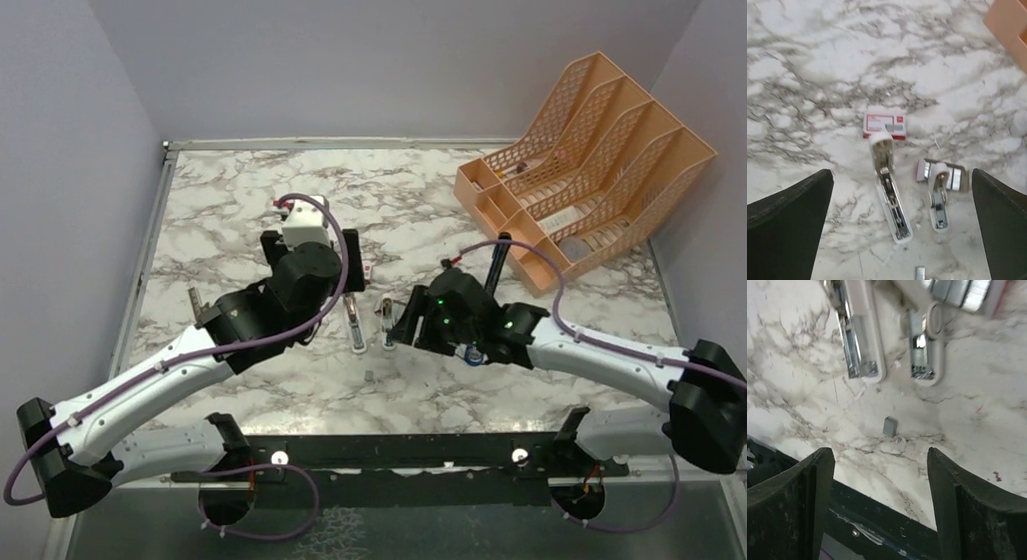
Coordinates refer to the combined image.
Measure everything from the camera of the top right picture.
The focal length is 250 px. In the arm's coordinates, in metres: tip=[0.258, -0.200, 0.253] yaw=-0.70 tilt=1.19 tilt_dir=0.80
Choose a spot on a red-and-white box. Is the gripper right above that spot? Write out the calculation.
Red-and-white box: at (885, 124)
Spot straight below the gripper: (877, 206)
Error right in the image ≈ 0.007 m
Error up in the image ≈ 0.126 m
Image right, in the arm's axes = (cos(yaw), sin(yaw)) = (cos(-0.70), sin(-0.70)) = (0.765, -0.644)
Image up, in the arm's axes = (-sin(yaw), cos(yaw)) = (0.644, 0.765)
Move = error right × image right + error up × image up = 0.007 × (0.765, -0.644) + 0.126 × (0.644, 0.765) = (0.086, 0.092) m
New position = tip + move = (0.258, -0.200) + (0.086, 0.092) = (0.344, -0.108) m
Distance to move = √(0.086² + 0.092²) = 0.126 m
Lined up (within 0.02 m)? 0.126 ≥ 0.02, so no
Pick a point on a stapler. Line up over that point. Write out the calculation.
Stapler: at (893, 201)
Spot straight below the gripper: (877, 206)
Error right in the image ≈ 0.022 m
Error up in the image ≈ 0.004 m
Image right, in the arm's axes = (cos(yaw), sin(yaw)) = (cos(-0.70), sin(-0.70)) = (0.765, -0.644)
Image up, in the arm's axes = (-sin(yaw), cos(yaw)) = (0.644, 0.765)
Move = error right × image right + error up × image up = 0.022 × (0.765, -0.644) + 0.004 × (0.644, 0.765) = (0.019, -0.011) m
New position = tip + move = (0.258, -0.200) + (0.019, -0.011) = (0.277, -0.211) m
Distance to move = √(0.019² + (-0.011)²) = 0.022 m
Lined up before the move (within 0.02 m)? 0.022 ≥ 0.02, so no
